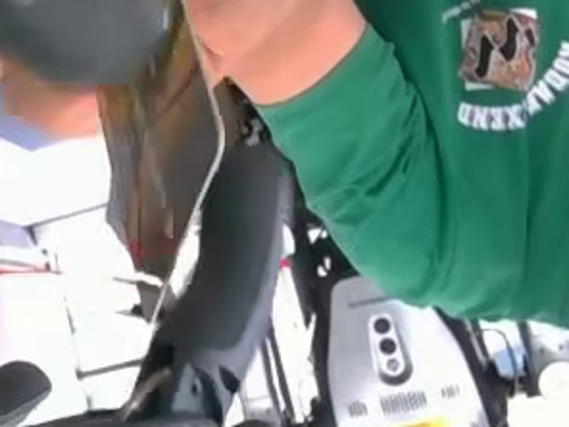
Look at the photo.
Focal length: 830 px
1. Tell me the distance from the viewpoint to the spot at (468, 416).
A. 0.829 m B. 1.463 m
B
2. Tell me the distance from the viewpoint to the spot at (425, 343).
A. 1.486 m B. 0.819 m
A
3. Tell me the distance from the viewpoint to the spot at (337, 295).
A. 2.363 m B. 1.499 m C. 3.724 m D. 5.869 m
B
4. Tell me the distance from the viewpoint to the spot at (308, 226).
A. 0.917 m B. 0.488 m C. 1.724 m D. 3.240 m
C
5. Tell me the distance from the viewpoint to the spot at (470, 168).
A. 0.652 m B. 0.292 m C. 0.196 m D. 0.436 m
A
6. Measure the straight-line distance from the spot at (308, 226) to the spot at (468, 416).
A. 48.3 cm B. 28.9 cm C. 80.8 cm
A
